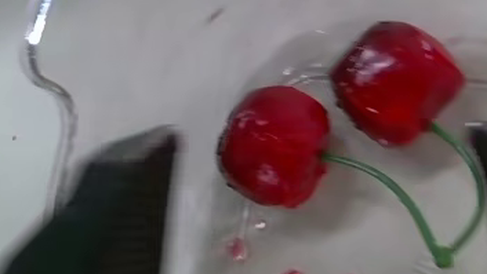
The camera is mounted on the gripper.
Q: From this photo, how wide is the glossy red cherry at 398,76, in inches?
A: roughly 1.0 inches
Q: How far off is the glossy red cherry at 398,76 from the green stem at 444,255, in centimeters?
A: roughly 4.5 centimeters
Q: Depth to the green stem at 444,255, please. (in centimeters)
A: roughly 13.1 centimeters
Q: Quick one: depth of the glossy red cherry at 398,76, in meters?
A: roughly 0.129 meters
